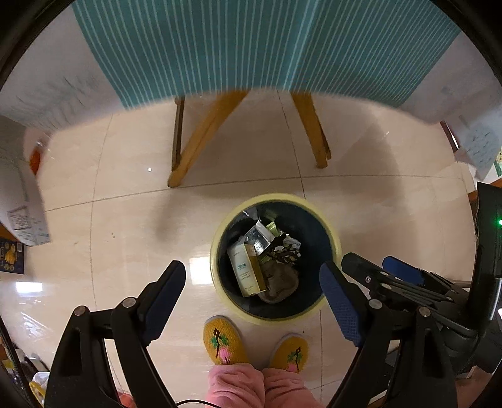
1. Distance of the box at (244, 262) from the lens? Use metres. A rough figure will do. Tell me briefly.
In camera coordinates, the box at (244, 262) has a depth of 0.40 m.
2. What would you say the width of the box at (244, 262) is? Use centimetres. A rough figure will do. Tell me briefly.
The breadth of the box at (244, 262) is about 6 cm.
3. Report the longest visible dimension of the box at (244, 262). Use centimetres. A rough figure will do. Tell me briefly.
The longest visible dimension of the box at (244, 262) is 12 cm.
